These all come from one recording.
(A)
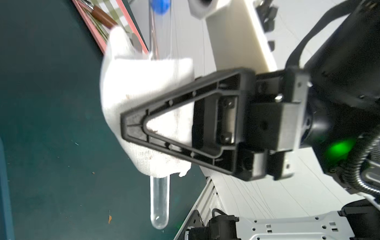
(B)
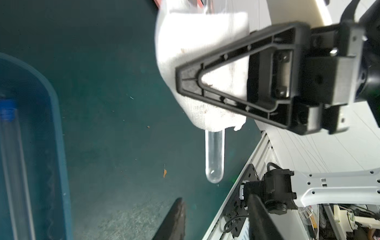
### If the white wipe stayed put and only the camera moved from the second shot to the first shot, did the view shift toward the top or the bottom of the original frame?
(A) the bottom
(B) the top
B

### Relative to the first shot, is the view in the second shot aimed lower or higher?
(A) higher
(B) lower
B

